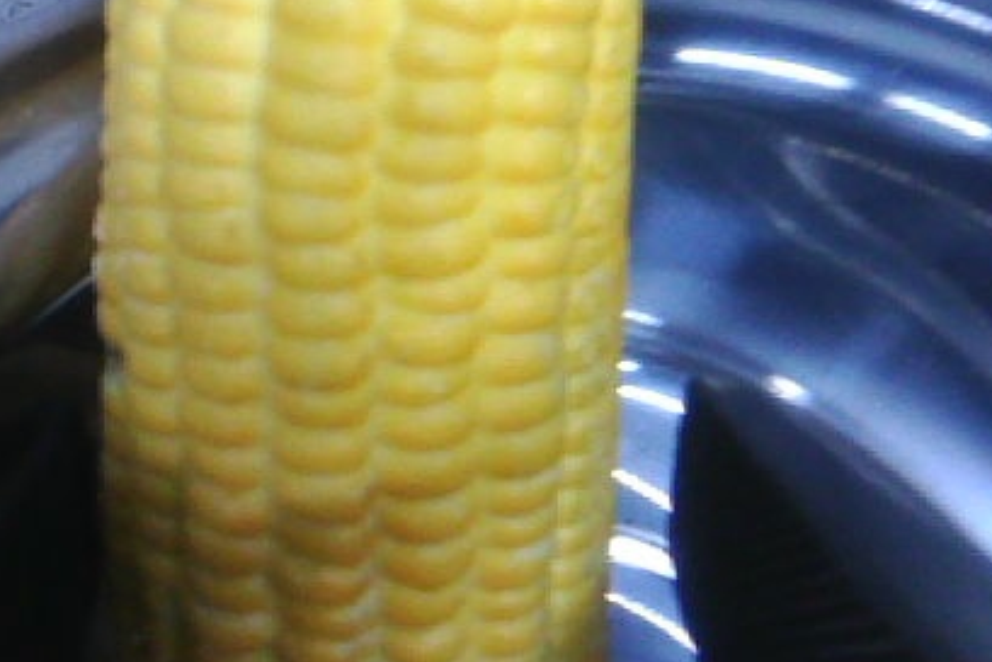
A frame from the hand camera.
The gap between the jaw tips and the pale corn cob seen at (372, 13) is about 0.05 meters.
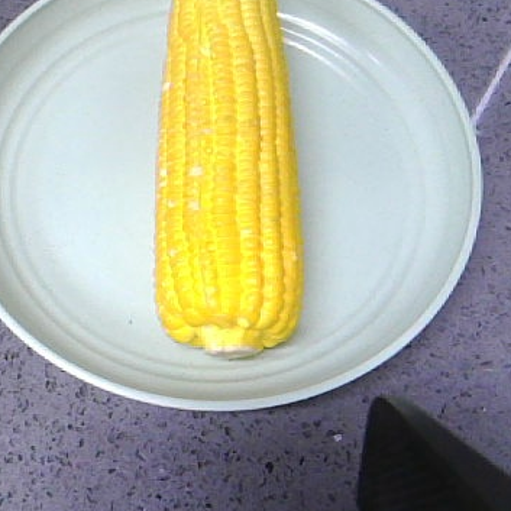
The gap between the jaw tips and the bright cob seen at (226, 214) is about 0.12 meters.
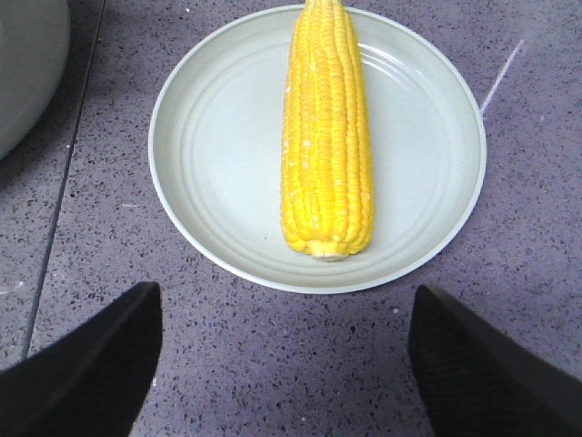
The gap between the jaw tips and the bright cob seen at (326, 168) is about 0.12 meters.
